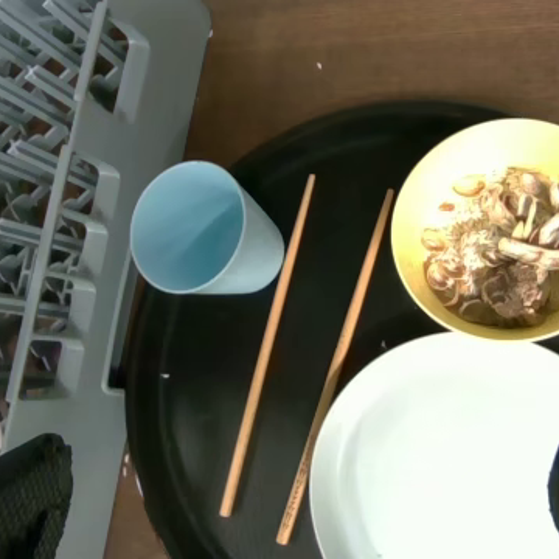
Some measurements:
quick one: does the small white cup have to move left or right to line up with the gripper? right
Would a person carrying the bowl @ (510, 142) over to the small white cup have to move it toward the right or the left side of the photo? left
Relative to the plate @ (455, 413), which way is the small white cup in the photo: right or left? left
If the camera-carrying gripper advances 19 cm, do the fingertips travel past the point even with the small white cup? nope
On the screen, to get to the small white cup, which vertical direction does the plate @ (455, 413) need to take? up
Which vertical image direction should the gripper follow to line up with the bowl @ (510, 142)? up
